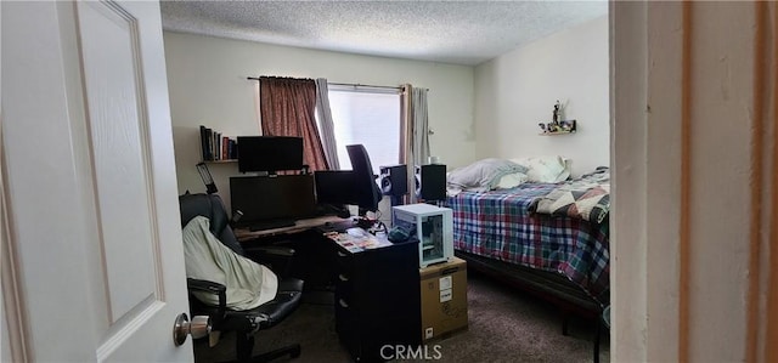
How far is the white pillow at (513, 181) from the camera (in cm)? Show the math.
Edge pixels: (496, 185), (527, 176)
Actual size ≈ 30.4 cm
Size in pixels = sqrt((527 - 496)^2 + (185 - 176)^2) = 32 px
Focal length ≈ 350 px
Distance = focal length * actual size / size in pixels = 350 * 30.4 / 32 = 332.5 cm
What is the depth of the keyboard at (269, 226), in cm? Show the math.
Edge pixels: (248, 228), (295, 221)
Actual size ≈ 38.7 cm
Size in pixels = sqrt((295 - 248)^2 + (228 - 221)^2) = 48 px
Distance = focal length * actual size / size in pixels = 350 * 38.7 / 48 = 282.2 cm
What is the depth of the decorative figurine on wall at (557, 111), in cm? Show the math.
Edge pixels: (557, 100), (557, 125)
Actual size ≈ 25.8 cm
Size in pixels = 125 - 100 = 25 px
Distance = focal length * actual size / size in pixels = 350 * 25.8 / 25 = 361.2 cm
